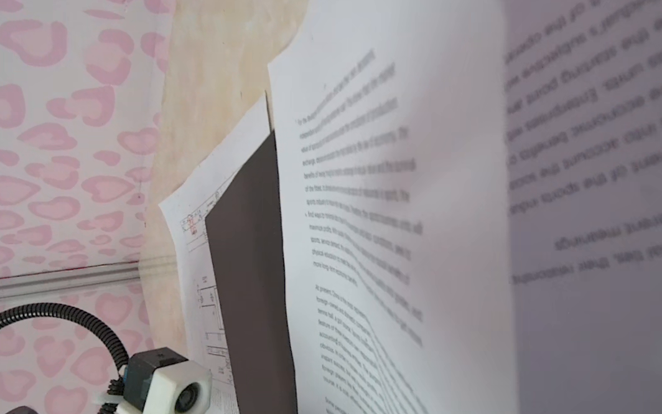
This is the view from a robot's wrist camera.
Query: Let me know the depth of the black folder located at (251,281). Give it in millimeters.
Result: 319 millimeters.
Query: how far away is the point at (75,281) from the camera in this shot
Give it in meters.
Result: 0.853 meters.
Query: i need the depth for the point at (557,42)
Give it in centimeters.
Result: 11.5 centimeters.
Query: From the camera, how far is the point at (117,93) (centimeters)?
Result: 54.4 centimeters.
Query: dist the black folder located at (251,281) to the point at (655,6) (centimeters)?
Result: 27.5 centimeters.
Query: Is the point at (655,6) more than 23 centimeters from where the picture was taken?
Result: No.
